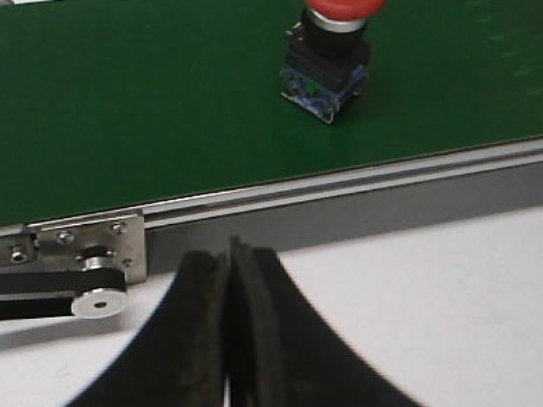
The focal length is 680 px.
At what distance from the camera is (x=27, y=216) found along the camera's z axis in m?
0.309

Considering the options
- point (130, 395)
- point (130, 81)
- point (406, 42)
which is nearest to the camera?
point (130, 395)

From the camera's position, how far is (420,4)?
40.9 centimetres

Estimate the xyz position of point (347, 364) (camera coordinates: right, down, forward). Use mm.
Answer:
(9, 19, 84)

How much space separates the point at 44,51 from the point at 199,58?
8.5cm

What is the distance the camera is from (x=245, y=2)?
39.9cm

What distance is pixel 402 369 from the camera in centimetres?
36.1

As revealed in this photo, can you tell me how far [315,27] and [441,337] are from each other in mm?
176

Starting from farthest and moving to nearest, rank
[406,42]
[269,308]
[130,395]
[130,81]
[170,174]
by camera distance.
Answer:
[406,42] > [130,81] > [170,174] > [269,308] > [130,395]

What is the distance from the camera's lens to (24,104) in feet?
1.128

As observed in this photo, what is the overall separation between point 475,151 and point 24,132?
8.92 inches

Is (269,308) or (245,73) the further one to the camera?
(245,73)

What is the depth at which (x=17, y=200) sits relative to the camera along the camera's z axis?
313 millimetres

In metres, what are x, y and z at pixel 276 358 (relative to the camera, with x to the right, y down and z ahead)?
(0.000, 0.018, 0.084)

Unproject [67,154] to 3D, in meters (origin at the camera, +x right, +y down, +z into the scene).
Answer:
(-0.099, -0.024, 0.329)

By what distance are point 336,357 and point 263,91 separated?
0.945 ft

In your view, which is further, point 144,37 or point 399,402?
point 144,37

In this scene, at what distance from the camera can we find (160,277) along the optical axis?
0.376 m

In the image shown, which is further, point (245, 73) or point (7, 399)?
point (245, 73)

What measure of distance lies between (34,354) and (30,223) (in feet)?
0.254

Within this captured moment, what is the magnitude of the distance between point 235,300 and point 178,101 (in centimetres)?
25.3

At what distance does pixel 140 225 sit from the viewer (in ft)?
1.068

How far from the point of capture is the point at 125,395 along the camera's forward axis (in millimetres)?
74
